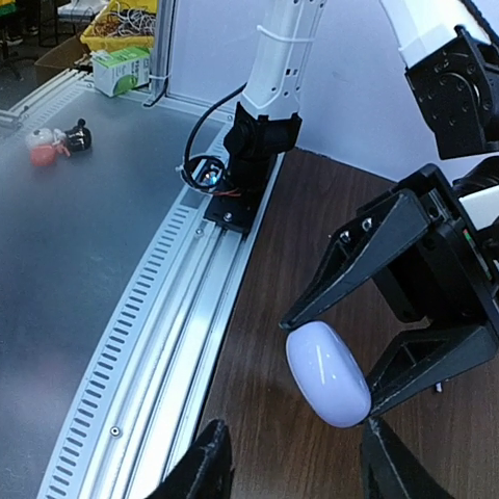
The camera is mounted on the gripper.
Q: How far ahead of your fingertips is the lilac-white earbud at (329, 376), counting only the way the gripper faces?
[1] 1 centimetre [2] 5 centimetres [3] 3 centimetres [4] 2 centimetres
A: 3
Q: The lilac-white earbud at (329, 376) sits on which side of the fingers, left or right?
[1] left [2] right
A: 2
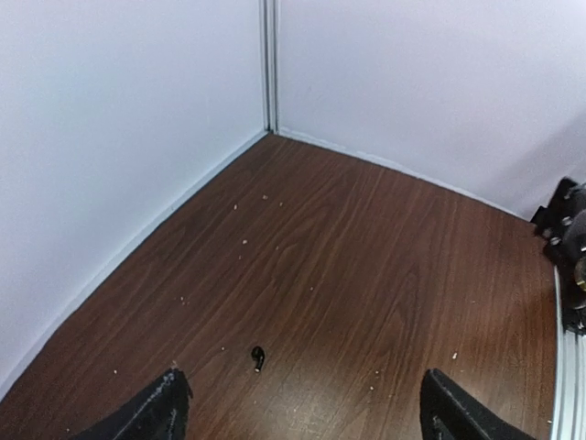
Q: How far ahead of your fingertips is the small black earbud at (257, 353), counting only the way the gripper faces?
[1] 20 centimetres [2] 37 centimetres
A: 1
Q: The small black earbud at (257, 353) sits on which side of the fingers, left or right?
[1] left [2] right
A: 1
